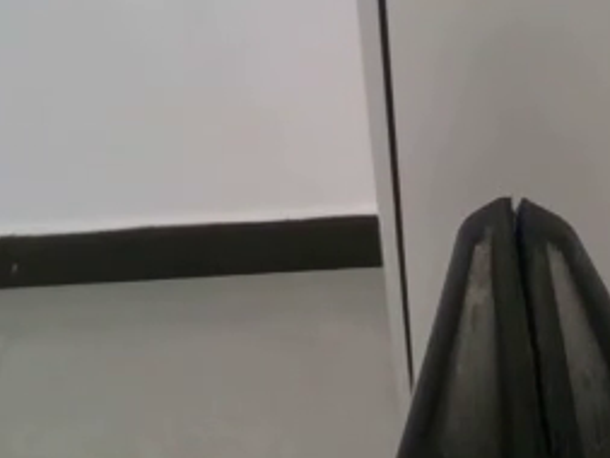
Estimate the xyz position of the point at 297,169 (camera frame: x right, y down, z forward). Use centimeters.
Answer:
(-0.4, -4.5, 60.8)

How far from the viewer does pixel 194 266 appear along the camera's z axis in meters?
0.664

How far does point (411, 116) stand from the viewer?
31.1 cm

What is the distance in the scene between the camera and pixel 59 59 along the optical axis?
1.840 ft

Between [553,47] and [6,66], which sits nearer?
[553,47]

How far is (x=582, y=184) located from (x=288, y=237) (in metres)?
0.340

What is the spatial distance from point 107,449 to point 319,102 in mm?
295

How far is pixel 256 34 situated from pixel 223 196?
0.143m

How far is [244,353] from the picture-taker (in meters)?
0.629

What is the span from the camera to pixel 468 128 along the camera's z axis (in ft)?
1.029

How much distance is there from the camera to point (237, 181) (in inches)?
24.36

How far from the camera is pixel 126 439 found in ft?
1.964

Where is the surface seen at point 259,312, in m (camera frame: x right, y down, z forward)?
(-0.035, 0.068, 0.651)

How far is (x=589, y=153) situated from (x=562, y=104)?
30mm

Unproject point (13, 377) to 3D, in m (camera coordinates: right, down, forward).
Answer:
(-0.222, 0.115, 0.649)

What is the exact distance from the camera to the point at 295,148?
1.951 ft

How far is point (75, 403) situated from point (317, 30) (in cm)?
33.3

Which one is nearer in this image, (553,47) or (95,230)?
(553,47)

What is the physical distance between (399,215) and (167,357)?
1.113 ft

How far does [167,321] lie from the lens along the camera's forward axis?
658 mm

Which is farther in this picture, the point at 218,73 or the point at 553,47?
the point at 218,73
